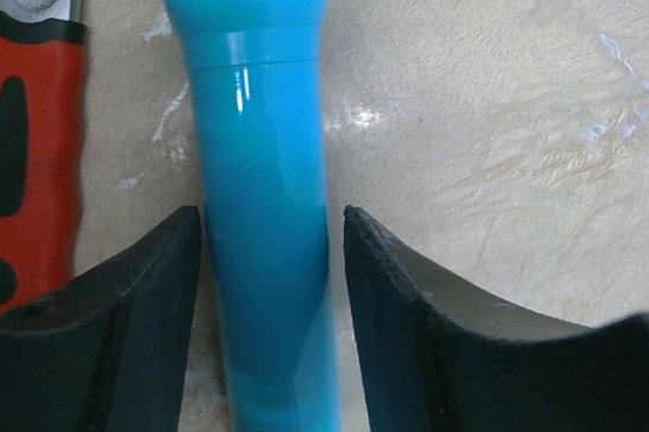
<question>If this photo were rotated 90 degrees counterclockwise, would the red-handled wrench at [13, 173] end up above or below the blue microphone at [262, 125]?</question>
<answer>below</answer>
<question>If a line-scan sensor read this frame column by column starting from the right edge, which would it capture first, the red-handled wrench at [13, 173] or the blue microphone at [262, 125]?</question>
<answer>the blue microphone</answer>
